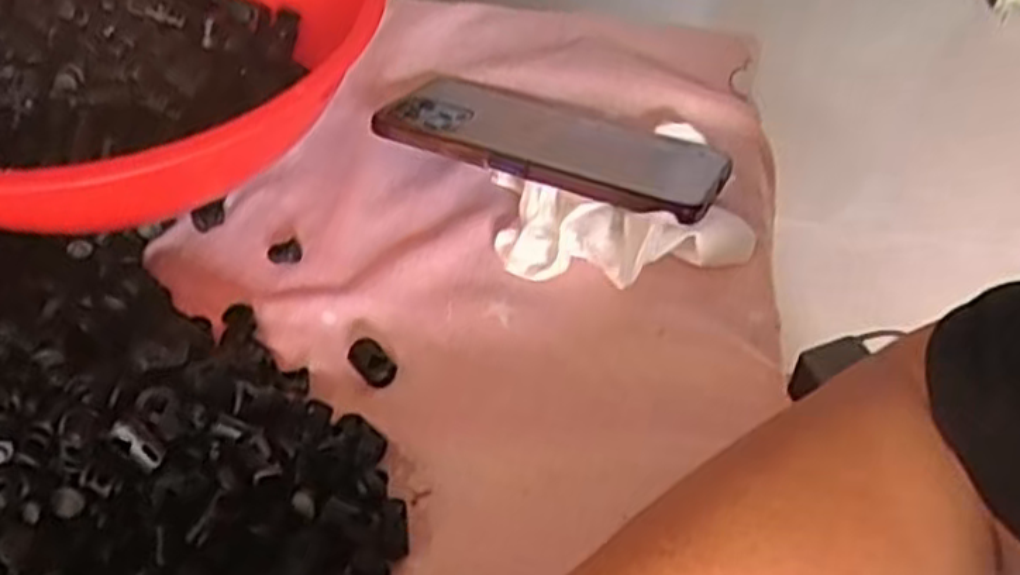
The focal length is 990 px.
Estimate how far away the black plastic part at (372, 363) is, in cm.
40.2
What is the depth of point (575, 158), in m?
0.484
